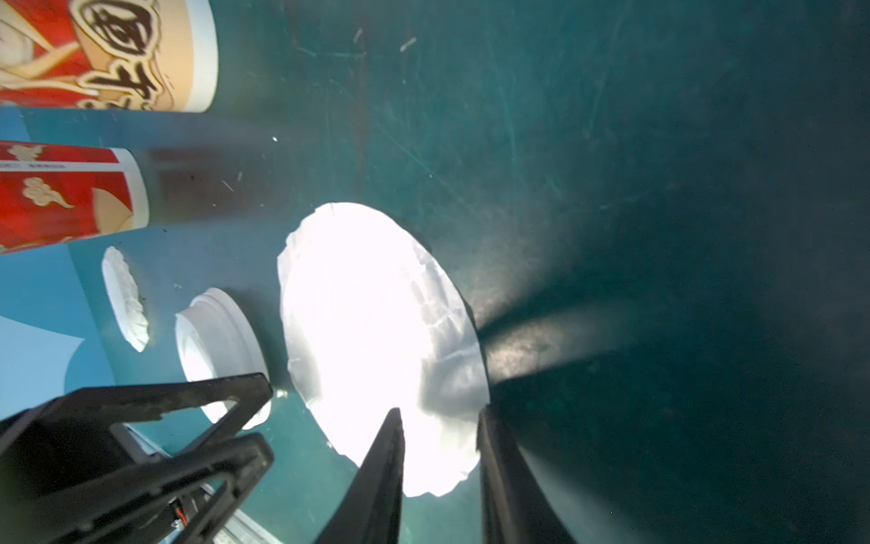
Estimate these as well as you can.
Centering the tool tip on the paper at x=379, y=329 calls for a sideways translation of 0.9 in to the left.
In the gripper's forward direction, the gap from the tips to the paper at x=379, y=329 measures 1.2 in.
